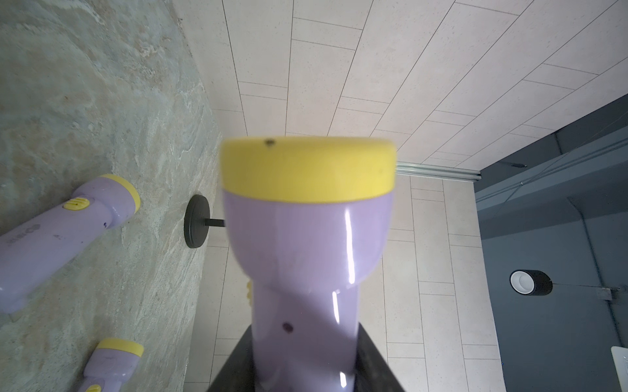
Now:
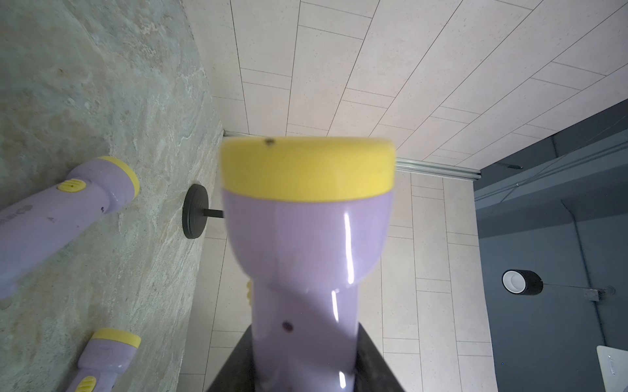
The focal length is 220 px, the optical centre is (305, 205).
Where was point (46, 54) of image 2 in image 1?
[52, 84]
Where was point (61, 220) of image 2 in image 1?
[66, 237]
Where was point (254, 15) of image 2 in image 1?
[249, 31]
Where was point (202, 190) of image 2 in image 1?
[203, 200]
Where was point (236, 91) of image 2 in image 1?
[235, 103]
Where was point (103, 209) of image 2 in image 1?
[106, 224]
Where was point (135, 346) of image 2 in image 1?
[138, 355]
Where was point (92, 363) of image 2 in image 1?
[97, 372]
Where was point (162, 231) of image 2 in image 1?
[164, 242]
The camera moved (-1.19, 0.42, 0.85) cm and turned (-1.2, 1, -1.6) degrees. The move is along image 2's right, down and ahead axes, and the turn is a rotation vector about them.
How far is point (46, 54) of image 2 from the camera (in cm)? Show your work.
Match in image 1: (52, 84)
Lens distortion: small, but non-square pixels can throw off triangulation
Depth ≈ 16.6 cm
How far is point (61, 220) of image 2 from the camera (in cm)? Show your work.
Match in image 1: (66, 237)
Lens distortion: small
Without the rotation = (66, 237) rotated by (1.2, -1, 1.6) degrees = (57, 226)
Disparity in y = 226 - 220 = 6 px, too small to triangulate
Depth ≈ 15.4 cm
